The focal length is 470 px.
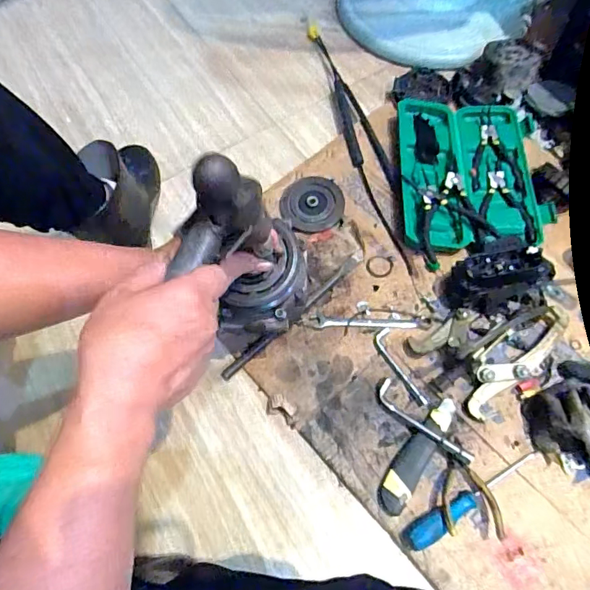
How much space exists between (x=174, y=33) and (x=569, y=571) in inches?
45.93

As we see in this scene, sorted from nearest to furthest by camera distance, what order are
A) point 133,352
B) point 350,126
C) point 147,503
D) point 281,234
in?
point 133,352 < point 281,234 < point 147,503 < point 350,126

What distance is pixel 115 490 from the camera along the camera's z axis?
255 mm

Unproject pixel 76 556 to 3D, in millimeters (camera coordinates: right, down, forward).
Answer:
(-106, 127, 230)

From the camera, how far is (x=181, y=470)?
24.53 inches

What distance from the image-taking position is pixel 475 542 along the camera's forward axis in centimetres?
57.1

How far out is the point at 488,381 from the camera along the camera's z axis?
0.626m

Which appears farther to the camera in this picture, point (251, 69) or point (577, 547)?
point (251, 69)

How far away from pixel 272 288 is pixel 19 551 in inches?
13.63

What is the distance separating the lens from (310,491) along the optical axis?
613 mm

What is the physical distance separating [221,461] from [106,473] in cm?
39.8

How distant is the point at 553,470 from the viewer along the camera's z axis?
59.6 cm

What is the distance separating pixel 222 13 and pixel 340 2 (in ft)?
0.872

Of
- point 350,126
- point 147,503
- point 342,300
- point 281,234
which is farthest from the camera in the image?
point 350,126

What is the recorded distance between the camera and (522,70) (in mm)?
878

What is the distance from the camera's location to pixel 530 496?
586mm

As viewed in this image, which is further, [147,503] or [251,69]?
[251,69]

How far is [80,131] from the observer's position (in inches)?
36.57

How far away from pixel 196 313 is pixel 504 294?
0.501m

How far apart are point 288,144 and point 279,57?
0.247 m

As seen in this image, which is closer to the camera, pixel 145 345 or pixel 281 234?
pixel 145 345

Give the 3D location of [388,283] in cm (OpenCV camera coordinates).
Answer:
(14.5, -1.8, 73.2)

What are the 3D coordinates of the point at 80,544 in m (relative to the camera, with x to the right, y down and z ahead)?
(-0.105, 0.123, 0.233)
